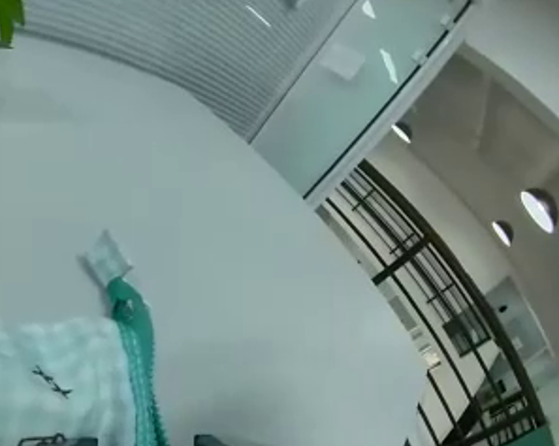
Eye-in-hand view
pixel <170, 405> depth: 108 mm
sensor-to-pixel <230, 328> distance: 183 mm
d_depth(pixel <330, 381>, pixel <234, 426>): 101 mm
farther item, pixel <206, 151> vs pixel <249, 317>: pixel <206, 151>
range to pixel <204, 268>: 214 mm
